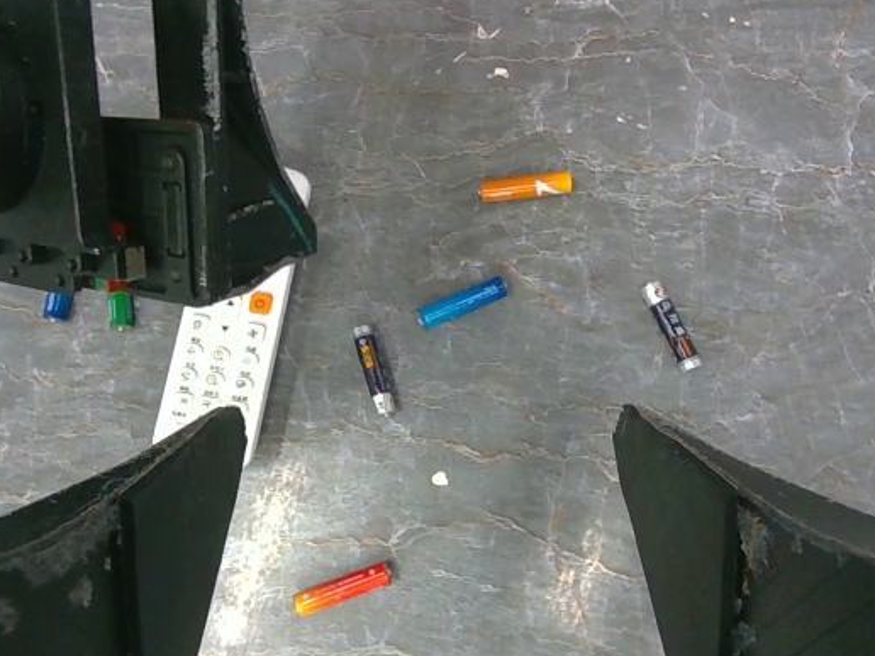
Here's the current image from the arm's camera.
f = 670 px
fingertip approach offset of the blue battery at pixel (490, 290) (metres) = 0.130
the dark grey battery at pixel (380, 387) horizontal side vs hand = left
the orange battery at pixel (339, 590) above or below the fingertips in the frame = below
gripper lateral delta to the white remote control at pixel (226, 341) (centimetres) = left by 9.0
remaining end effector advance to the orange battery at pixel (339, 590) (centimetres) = 1.8
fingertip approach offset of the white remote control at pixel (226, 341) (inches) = 4.3
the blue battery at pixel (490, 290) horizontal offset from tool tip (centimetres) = right by 2.9
